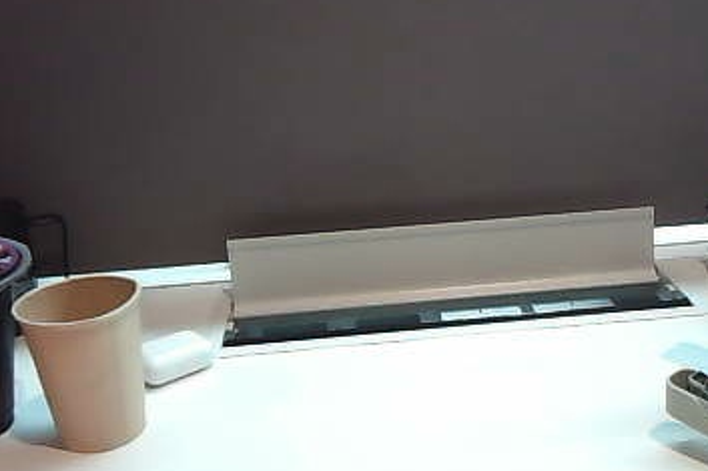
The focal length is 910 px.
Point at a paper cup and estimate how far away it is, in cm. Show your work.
Location: (101, 389)
Endpoints: (75, 278), (83, 450)
Apparent size = √((83 - 75)² + (450 - 278)²) = 172 px
Physical size ≈ 10.7 cm
Distance from the camera = focal length · physical size / apparent size = 910 · 10.7 / 172 = 56.6 cm
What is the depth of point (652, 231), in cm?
79.0
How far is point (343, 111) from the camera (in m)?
0.76
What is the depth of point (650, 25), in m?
0.76
